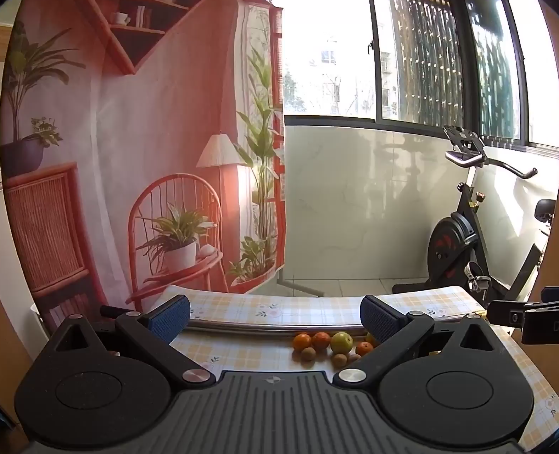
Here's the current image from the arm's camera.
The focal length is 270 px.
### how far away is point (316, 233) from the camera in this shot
roughly 163.5cm

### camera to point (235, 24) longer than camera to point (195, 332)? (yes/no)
yes

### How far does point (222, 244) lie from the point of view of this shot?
roughly 106.0cm

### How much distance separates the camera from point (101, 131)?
roughly 55.4cm

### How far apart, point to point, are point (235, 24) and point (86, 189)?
roughly 87.1cm

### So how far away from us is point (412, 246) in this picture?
roughly 164.4cm

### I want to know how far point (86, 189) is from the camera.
roughly 54.7cm

